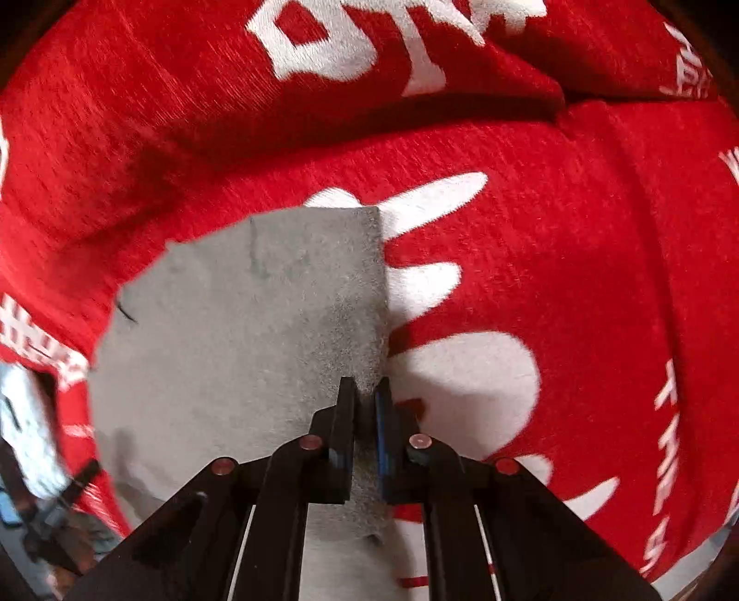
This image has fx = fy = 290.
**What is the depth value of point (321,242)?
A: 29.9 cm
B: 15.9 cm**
B

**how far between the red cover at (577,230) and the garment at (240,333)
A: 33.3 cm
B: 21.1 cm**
B

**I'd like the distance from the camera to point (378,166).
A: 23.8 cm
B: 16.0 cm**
B

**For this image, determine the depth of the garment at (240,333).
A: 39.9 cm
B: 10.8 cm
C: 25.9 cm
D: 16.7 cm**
D

